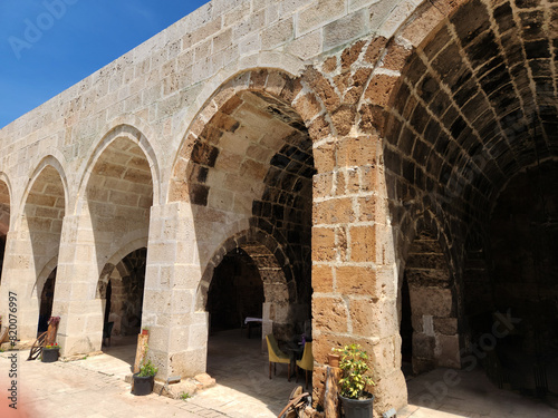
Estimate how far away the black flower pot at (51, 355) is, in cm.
612.1
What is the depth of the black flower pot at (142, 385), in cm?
452.7
